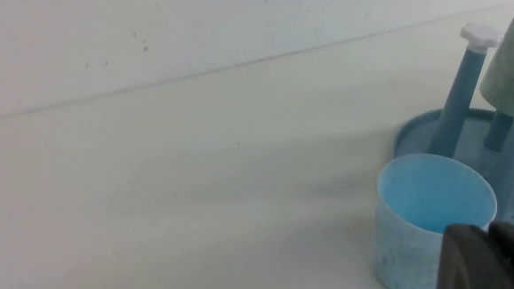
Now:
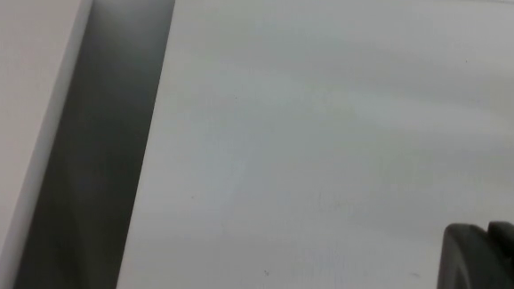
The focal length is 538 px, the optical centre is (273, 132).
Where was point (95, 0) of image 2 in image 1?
out of view
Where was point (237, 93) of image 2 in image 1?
[4, 271]
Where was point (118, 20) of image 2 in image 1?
out of view
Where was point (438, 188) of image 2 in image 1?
out of view
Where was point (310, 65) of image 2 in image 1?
[76, 204]
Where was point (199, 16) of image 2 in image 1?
out of view
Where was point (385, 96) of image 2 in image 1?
[155, 211]
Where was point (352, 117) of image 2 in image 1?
[128, 249]
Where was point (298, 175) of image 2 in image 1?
out of view
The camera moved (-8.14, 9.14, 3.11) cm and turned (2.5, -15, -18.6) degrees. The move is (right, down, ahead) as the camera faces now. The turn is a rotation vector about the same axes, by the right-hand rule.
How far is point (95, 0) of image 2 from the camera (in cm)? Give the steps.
Same point in image 1: out of view, so can't triangulate
Estimated depth ≈ 49.2 cm
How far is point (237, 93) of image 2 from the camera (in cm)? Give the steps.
Same point in image 1: (4, 271)
Lens distortion: small
Without the rotation = (4, 271) rotated by (-2.5, 15, 18.6) degrees = (129, 218)
Parallax in y = 218 - 93 = 125 px
Pixels from centre = 218 - 132 = 86 px
Depth = (focal length × move down - pixels from centre × move ahead) / parallax = (538 × 9.14 - 86 × 3.11) / 125 = (4917.32 - 267.46) / 125 = 4649.86 / 125 = 37.2 cm
